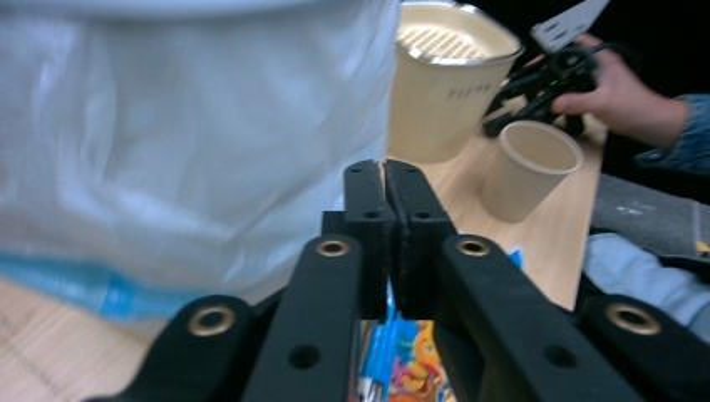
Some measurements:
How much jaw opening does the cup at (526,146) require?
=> 68mm
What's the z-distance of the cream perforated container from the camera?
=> 362mm
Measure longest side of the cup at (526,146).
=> 101mm
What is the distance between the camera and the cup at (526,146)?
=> 377mm
